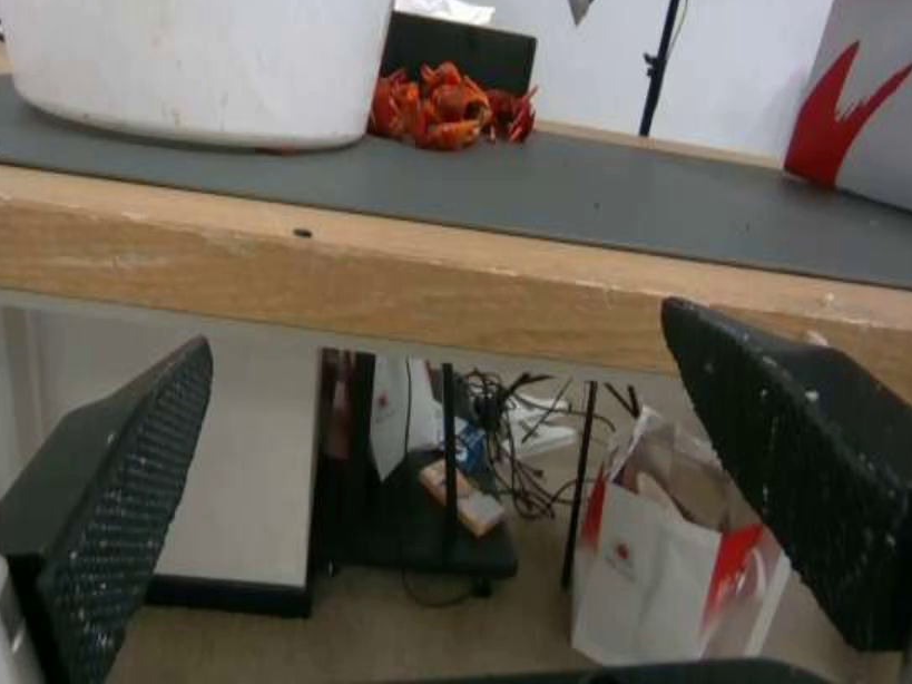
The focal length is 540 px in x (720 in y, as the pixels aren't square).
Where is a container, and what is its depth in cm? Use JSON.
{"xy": [189, 11], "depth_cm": 21.2}
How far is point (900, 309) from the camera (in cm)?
18.9
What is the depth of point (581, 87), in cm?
277.6
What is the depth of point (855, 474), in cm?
6.8
